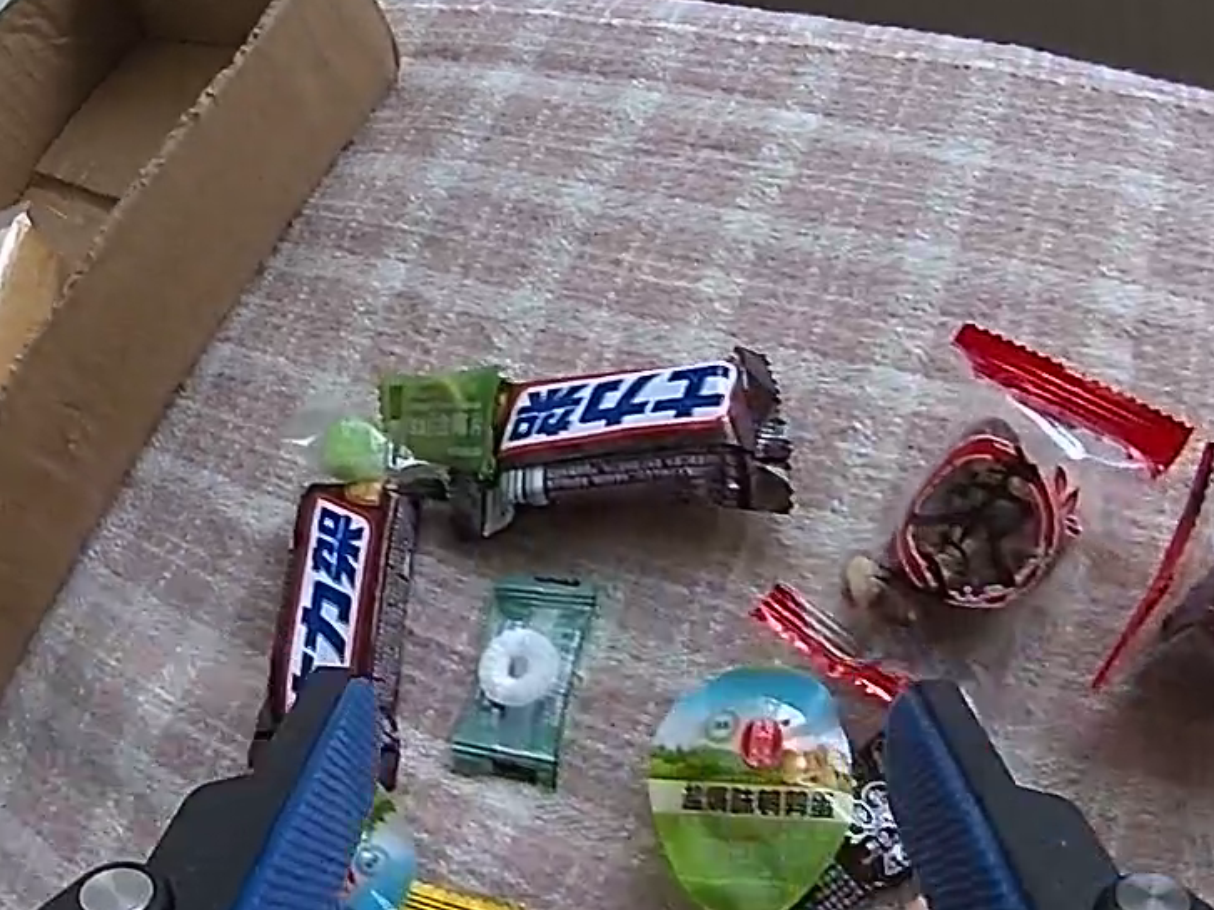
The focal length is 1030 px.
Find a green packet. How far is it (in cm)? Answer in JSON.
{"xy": [535, 616], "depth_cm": 23.2}
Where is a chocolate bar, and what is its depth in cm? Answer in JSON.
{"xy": [359, 533], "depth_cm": 23.3}
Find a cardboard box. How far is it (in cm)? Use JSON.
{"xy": [174, 82], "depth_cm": 36.5}
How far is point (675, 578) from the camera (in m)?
0.231
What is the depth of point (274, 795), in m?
0.092
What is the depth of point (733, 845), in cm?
18.5
